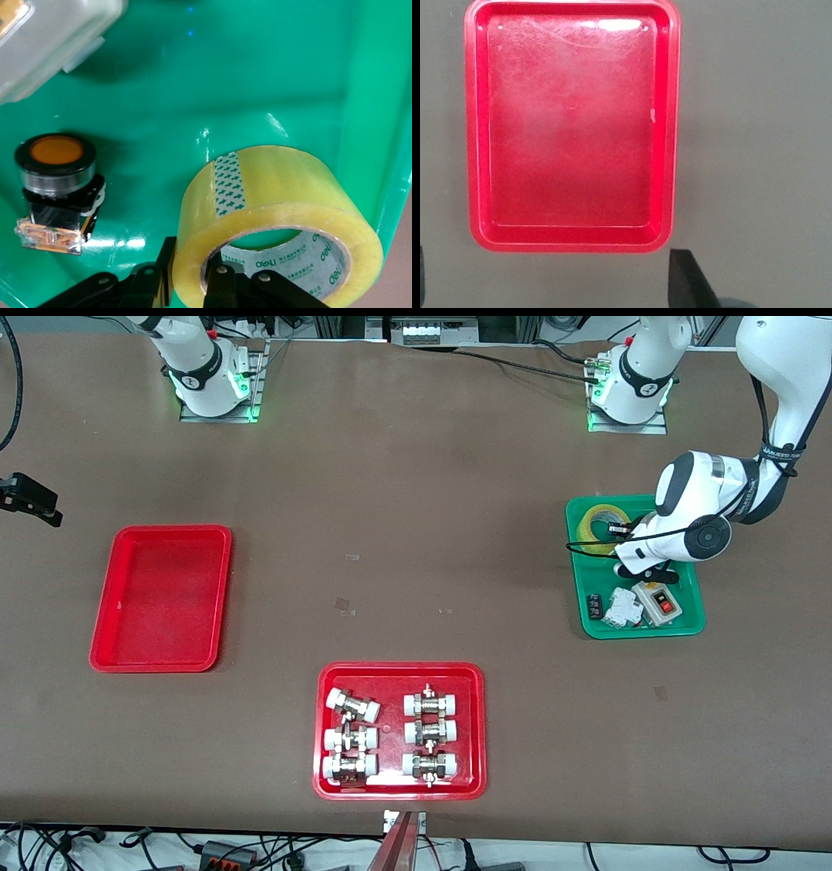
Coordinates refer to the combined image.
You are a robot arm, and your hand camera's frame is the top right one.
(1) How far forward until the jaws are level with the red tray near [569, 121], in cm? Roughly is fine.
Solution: It's 39 cm.
